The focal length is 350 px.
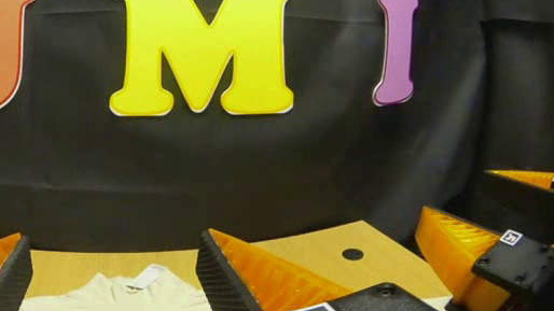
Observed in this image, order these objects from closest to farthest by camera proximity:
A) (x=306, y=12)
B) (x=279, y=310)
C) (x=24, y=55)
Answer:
(x=279, y=310) < (x=24, y=55) < (x=306, y=12)

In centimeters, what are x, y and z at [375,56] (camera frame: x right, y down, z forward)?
(23.1, -22.2, 71.3)

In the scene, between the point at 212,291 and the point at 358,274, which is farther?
the point at 358,274

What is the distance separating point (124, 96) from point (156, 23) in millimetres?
154

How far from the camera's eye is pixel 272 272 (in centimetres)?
12.6

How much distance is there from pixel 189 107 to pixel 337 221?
0.489 metres

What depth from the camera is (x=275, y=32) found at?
0.602 metres

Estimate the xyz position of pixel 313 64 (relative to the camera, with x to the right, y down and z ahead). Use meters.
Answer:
(0.078, -0.192, 0.654)

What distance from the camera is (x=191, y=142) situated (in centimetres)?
59.6

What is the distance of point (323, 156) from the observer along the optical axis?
73.9 cm

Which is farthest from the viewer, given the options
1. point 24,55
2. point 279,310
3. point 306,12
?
point 306,12

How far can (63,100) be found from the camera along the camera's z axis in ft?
1.603

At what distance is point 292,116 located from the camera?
2.183ft

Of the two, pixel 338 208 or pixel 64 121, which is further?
pixel 338 208

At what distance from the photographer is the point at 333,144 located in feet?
2.418

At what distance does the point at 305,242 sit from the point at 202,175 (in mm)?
315

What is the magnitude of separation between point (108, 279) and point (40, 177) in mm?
254

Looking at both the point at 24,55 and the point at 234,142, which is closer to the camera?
the point at 24,55

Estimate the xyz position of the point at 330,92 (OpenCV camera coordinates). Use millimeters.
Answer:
(113, -136, 687)

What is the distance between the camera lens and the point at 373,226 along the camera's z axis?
90.0 centimetres

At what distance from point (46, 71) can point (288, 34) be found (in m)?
0.448

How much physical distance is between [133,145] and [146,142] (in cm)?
2.4

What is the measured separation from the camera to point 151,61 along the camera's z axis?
1.724ft
